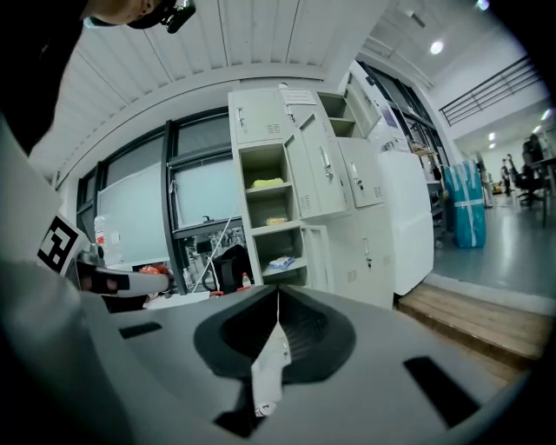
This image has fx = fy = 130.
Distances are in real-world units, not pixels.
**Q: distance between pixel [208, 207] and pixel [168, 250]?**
approx. 65.8 cm

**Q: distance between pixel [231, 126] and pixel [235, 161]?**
approx. 23.1 cm

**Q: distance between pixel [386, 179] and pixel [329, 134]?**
approx. 47.9 cm

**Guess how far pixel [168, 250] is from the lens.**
approx. 114.2 cm

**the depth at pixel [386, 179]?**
approx. 70.6 cm

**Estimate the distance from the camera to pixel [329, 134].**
approx. 68.1 cm

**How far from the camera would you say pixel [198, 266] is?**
approx. 134.0 cm

